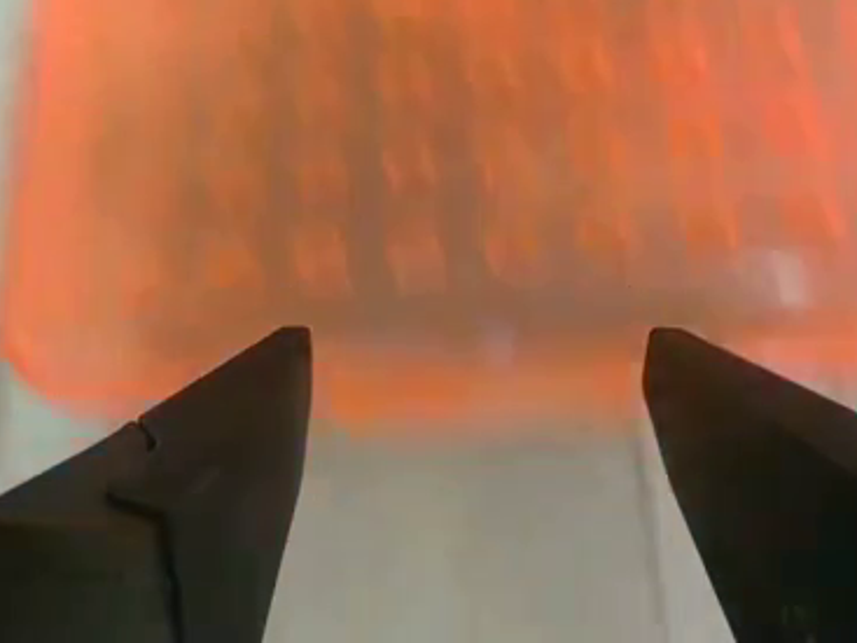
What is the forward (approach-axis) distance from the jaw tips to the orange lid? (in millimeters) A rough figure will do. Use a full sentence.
The forward offset of the orange lid from the gripper's fingertips along the gripper's pointing direction is 107 mm.

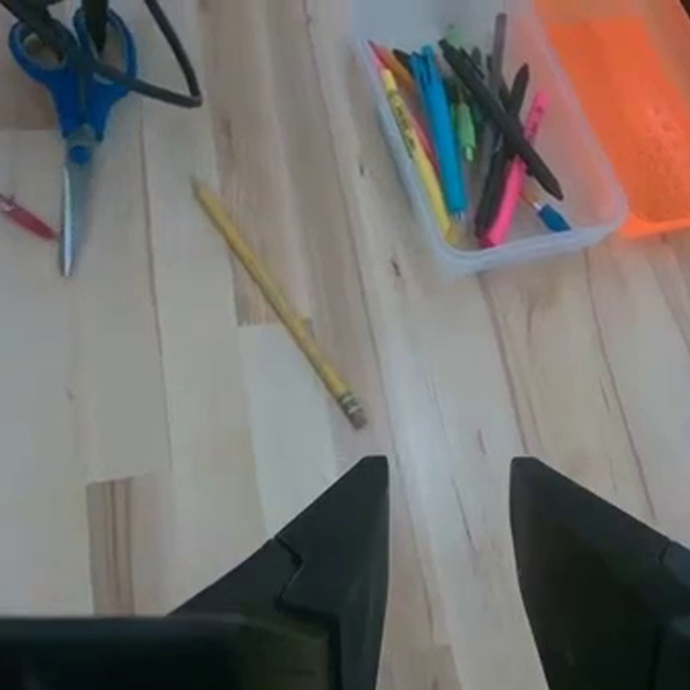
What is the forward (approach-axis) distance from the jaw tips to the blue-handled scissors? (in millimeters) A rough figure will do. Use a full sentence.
The forward offset of the blue-handled scissors from the gripper's fingertips along the gripper's pointing direction is 337 mm.

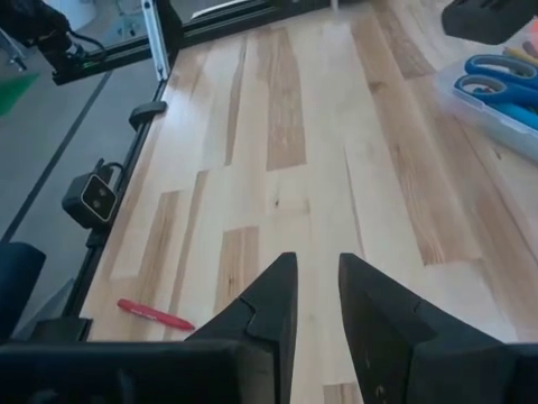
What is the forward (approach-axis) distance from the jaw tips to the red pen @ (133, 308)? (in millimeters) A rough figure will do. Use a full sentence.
The forward offset of the red pen @ (133, 308) from the gripper's fingertips along the gripper's pointing direction is 179 mm.

